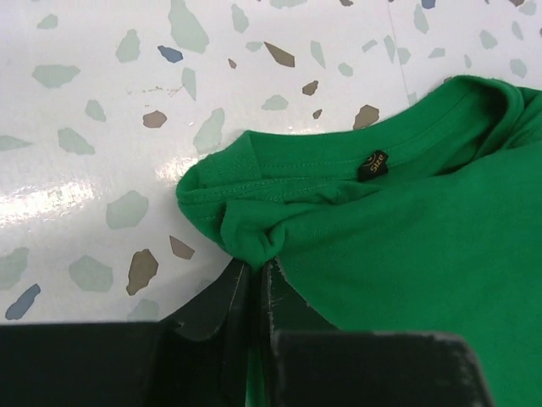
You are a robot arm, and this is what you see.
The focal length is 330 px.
Query: Is the separation between the cloth at column 255, row 238 and the tool tip below 3.1cm? Reply YES or NO.
Result: YES.
